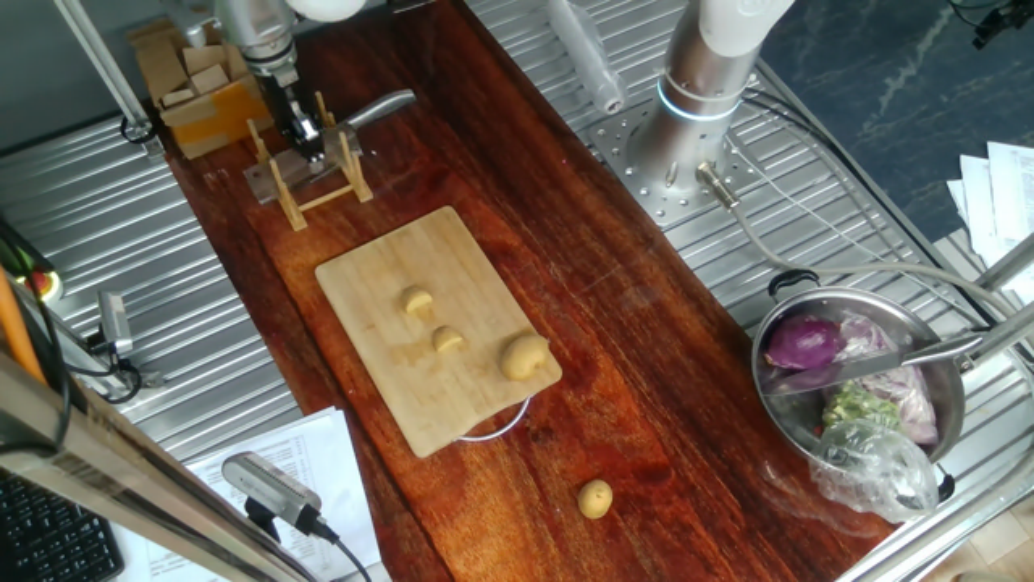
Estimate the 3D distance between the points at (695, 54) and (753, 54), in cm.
7.7
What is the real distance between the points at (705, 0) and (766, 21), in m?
0.088
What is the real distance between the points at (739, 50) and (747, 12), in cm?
7.0
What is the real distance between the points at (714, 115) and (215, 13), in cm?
67.6
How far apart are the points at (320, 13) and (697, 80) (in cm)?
51.2
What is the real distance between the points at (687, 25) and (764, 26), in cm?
9.9
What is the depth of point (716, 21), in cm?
91.9
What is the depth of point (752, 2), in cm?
89.0
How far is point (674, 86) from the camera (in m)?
1.057
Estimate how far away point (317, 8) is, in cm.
77.2
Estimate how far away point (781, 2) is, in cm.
89.6
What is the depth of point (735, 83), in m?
1.025
